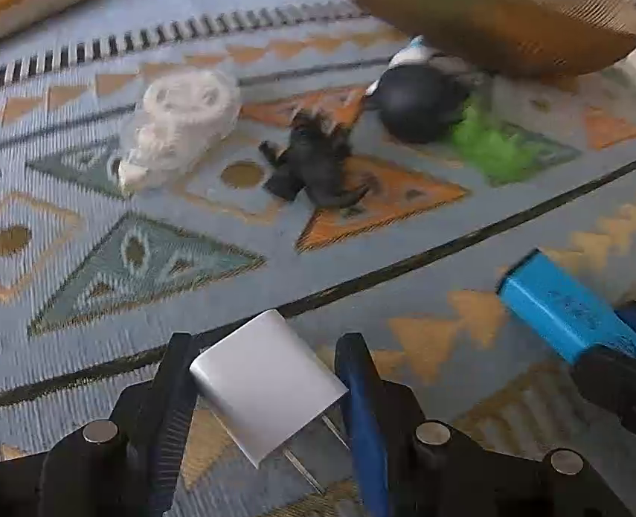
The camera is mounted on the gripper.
Operator: What's the camera's distance to point (x=233, y=240)? Round it.
Robot: About 16 cm from the camera.
Operator: I want to know how far point (x=60, y=286) is from the camera. Round it.
Robot: It's 14 cm away.
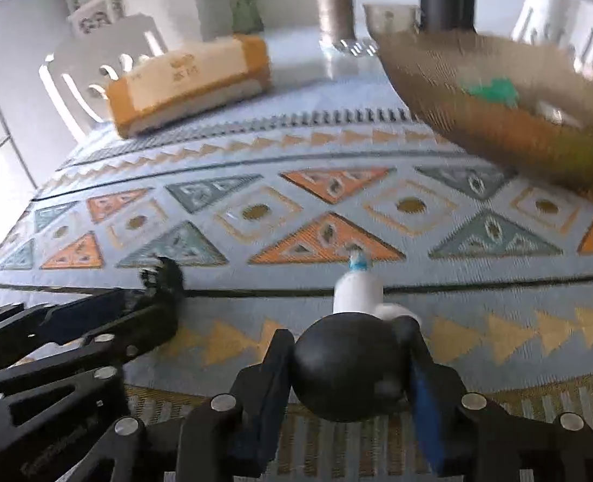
Operator: What's the camera's distance to point (x=399, y=368)? Round it.
Robot: About 9 cm from the camera.
Operator: I want to know how far point (x=558, y=79) is from the camera. Round it.
Robot: It's 25 cm away.
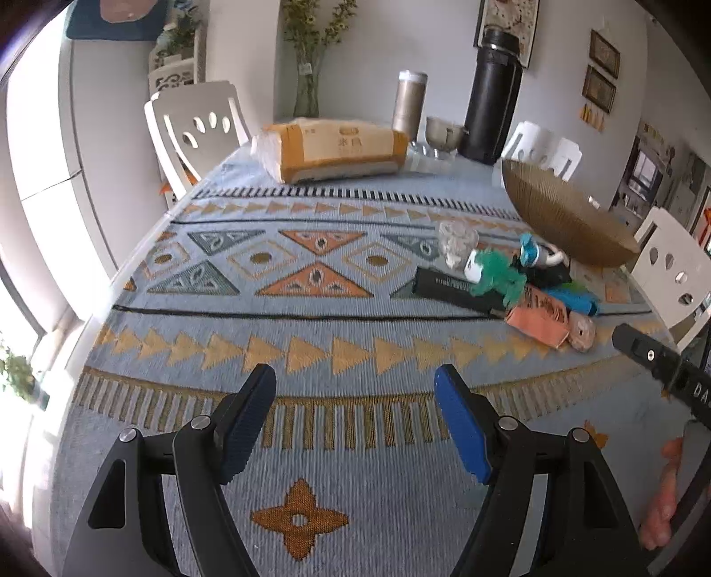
Operator: What's the camera's distance to point (x=169, y=326)? Round it.
Robot: About 16 cm from the camera.
Operator: I want to know how far point (x=436, y=480) is from the camera. Round it.
Robot: It's 11 cm away.
